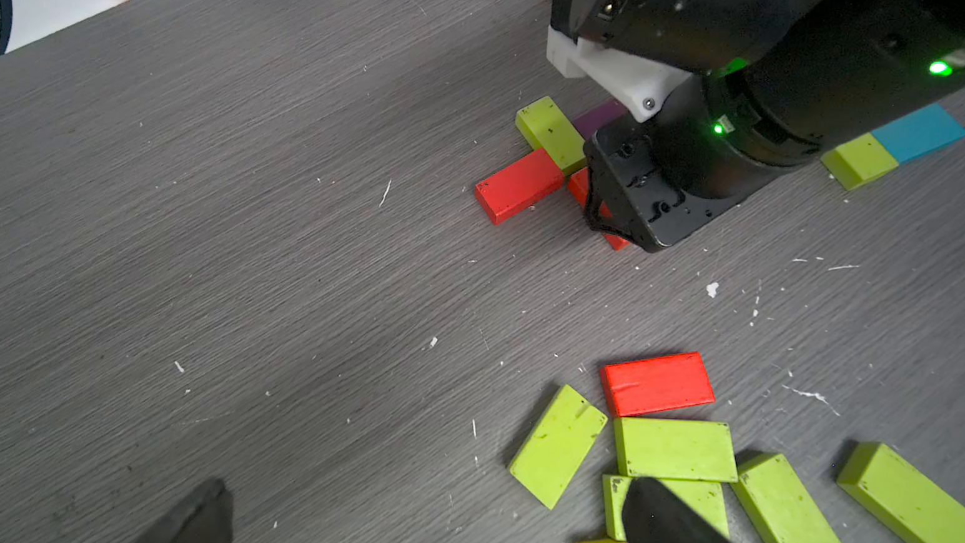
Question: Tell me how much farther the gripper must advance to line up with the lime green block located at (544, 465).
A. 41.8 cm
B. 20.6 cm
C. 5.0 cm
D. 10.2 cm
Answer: D

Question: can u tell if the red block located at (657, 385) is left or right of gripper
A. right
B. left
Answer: A

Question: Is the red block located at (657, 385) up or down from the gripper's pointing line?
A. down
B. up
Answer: A

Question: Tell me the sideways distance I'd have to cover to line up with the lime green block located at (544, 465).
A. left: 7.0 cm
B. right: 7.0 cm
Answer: B

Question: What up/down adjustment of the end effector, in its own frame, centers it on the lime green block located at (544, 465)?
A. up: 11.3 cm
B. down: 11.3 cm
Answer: B

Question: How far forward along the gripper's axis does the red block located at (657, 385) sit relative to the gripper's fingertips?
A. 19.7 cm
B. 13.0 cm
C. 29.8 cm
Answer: B

